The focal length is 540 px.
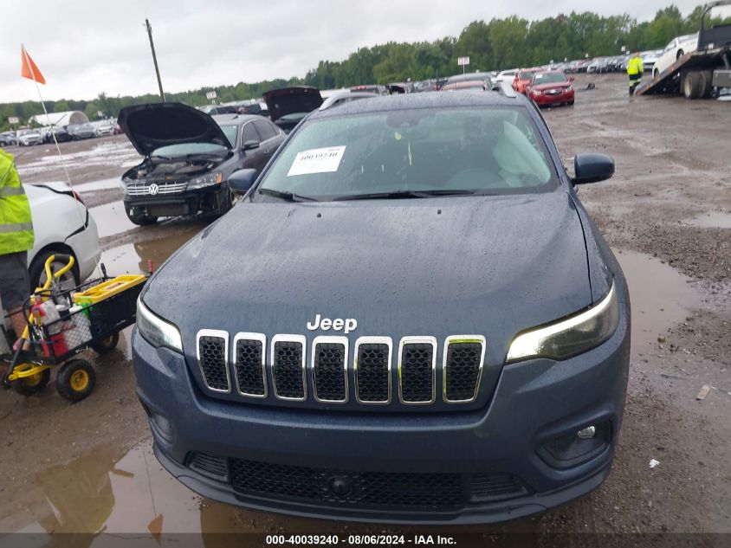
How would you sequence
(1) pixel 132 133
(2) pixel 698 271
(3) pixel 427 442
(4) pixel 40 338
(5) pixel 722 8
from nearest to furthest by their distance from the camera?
1. (3) pixel 427 442
2. (4) pixel 40 338
3. (2) pixel 698 271
4. (1) pixel 132 133
5. (5) pixel 722 8

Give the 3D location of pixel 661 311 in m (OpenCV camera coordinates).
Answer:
(2.28, 0.29, 4.16)

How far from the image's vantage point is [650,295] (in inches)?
175

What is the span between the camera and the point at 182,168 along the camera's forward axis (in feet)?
26.6

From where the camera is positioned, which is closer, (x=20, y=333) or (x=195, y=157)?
(x=20, y=333)

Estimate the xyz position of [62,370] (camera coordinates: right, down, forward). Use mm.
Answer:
(-2046, 656, 3651)

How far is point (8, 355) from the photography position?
383cm

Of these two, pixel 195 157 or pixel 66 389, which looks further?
pixel 195 157

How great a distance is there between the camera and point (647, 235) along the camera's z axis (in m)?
5.99

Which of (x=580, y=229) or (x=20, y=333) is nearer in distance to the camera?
(x=580, y=229)

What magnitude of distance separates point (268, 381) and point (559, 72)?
1115 inches

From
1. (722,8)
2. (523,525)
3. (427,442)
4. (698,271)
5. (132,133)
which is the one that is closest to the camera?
(427,442)

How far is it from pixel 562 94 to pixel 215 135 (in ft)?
69.7

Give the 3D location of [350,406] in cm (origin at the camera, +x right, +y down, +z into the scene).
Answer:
(-5, 45, 185)

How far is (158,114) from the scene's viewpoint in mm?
7228

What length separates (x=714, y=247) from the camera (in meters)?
5.37

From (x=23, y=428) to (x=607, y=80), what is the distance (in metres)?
47.0

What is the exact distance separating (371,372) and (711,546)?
1.59 m

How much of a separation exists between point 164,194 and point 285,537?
6.37 m

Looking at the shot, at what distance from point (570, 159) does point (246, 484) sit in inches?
414

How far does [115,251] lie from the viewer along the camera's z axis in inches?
293

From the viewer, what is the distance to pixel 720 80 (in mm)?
17635

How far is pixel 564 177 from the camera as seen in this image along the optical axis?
2.95 meters
